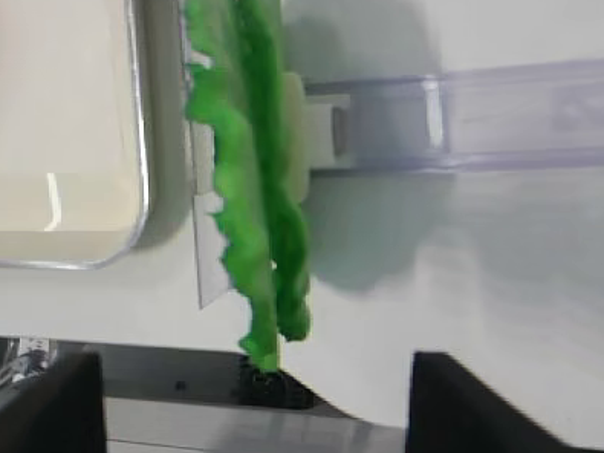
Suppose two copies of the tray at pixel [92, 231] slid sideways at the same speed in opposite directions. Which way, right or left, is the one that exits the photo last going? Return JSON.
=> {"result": "right"}
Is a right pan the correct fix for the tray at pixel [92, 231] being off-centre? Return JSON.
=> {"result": "no"}
